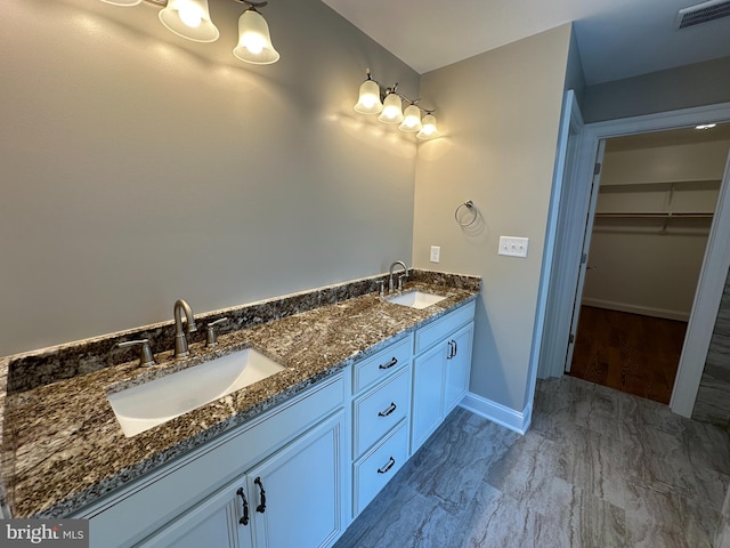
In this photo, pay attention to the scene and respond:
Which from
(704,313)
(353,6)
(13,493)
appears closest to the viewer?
(13,493)

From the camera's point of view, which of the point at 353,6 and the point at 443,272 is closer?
the point at 353,6

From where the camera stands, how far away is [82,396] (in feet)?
2.72

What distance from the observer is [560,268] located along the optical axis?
2.41m

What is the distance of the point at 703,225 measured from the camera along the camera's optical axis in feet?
12.3

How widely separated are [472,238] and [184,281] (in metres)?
1.73

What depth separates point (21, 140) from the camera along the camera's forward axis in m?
0.80

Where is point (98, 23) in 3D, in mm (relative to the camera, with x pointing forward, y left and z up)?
(887, 818, 769)

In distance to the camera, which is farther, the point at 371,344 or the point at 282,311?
the point at 282,311

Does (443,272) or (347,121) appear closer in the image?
(347,121)

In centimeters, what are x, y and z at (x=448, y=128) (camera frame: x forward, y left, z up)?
(203, -59, 102)

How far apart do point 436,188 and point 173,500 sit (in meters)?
2.11

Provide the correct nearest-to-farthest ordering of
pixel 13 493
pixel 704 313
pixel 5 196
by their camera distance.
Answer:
pixel 13 493
pixel 5 196
pixel 704 313

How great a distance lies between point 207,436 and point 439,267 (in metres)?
1.84

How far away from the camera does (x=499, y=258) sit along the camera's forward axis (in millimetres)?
1919

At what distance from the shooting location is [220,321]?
3.96 feet

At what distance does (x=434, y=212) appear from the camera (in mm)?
2174

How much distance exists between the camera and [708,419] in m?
2.04

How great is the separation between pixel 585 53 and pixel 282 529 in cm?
296

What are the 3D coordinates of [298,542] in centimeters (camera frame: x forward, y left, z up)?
(100, 23, -93)

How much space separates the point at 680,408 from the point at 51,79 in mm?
3793

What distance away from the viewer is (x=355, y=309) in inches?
64.6

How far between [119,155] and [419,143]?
1.82 meters
